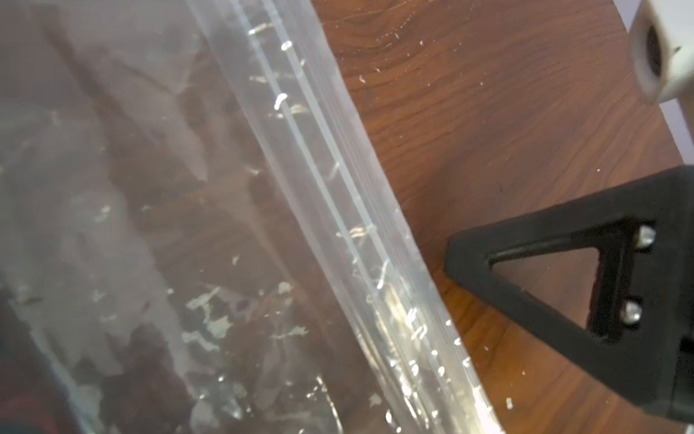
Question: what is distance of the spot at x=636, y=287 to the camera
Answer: Its depth is about 95 mm.

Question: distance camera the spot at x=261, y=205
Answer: Roughly 137 mm from the viewpoint.

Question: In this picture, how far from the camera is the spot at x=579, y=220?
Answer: 109 mm from the camera.

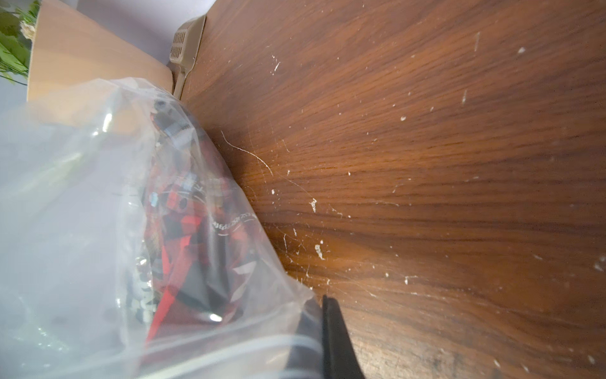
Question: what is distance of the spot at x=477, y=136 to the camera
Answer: Its depth is about 113 mm.

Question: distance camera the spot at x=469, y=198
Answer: Roughly 113 mm from the viewpoint.

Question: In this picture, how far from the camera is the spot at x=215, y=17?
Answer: 365 mm from the camera.

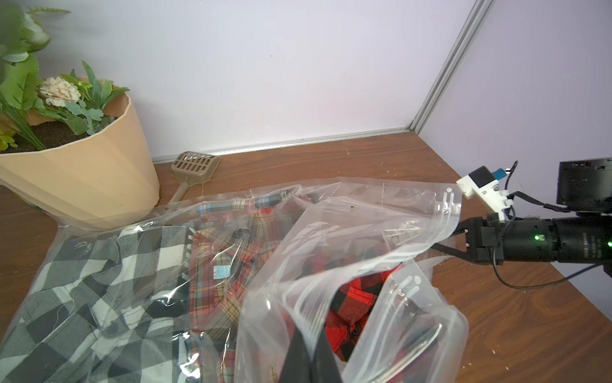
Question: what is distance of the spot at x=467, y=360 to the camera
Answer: Its depth is about 344 mm.

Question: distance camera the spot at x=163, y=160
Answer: Roughly 511 mm from the viewpoint.

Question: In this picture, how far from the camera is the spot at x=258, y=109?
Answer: 525 mm from the camera.

